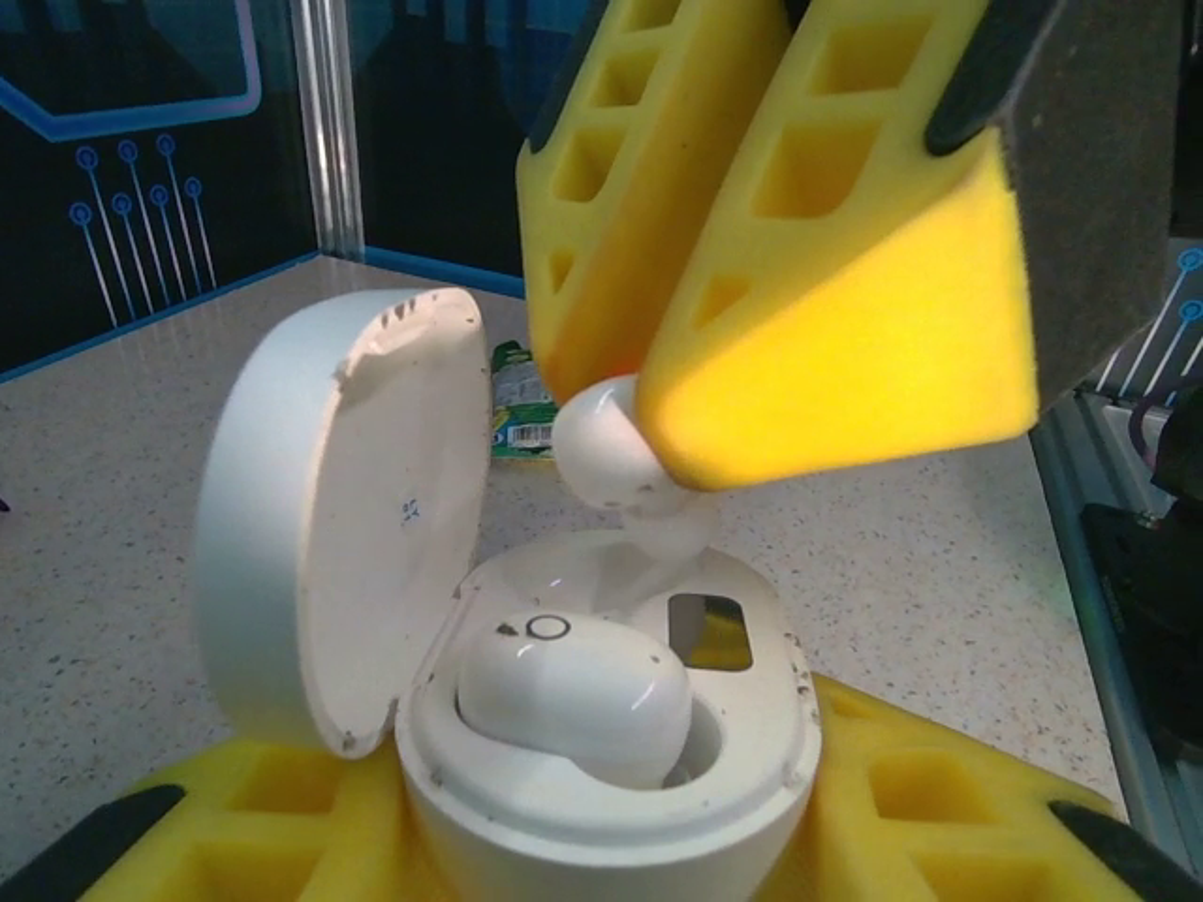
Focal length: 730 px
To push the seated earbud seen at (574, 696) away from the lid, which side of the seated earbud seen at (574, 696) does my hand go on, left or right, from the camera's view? left
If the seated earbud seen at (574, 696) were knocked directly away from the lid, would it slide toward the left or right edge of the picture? right
